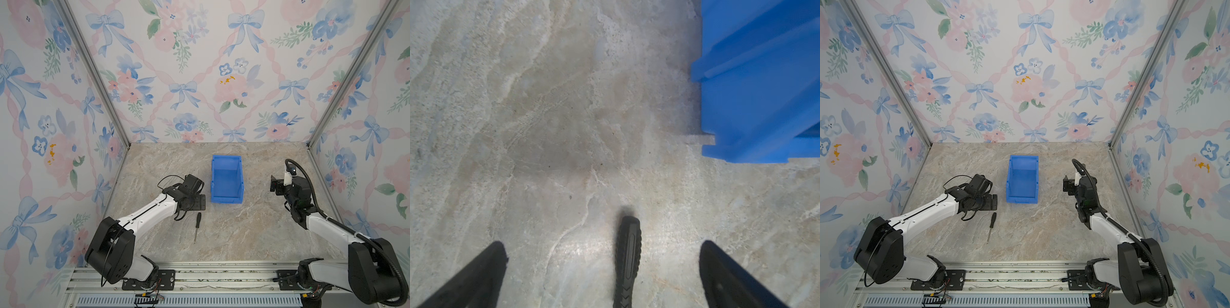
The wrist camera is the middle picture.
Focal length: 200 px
What direction, left or right, puts the gripper in line with the handle located at 628,260?
Right.
Is moving up or moving down in the wrist cam view what aims the gripper at the handle located at 628,260?
Down.
In gripper-forward terms, how far away is the handle located at 628,260 from the tips in cm?
4.1 centimetres.
